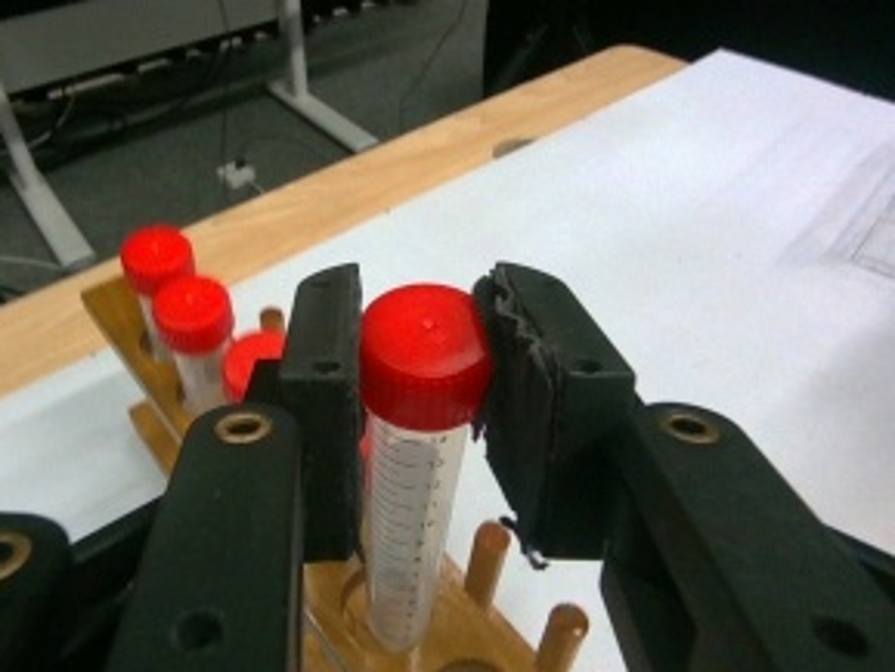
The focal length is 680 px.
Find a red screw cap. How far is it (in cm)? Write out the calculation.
Pixel: (190, 301)
Edges: (182, 276), (206, 350)
Apparent span = √((206 − 182)² + (350 − 276)²) = 78 px
Physical span ≈ 2.2 cm
Distance = focal length × physical span ÷ apparent span = 680 × 2.2 ÷ 78 = 19.2 cm
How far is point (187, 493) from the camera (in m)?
0.061
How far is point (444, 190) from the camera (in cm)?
45.7
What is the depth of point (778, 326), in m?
0.353
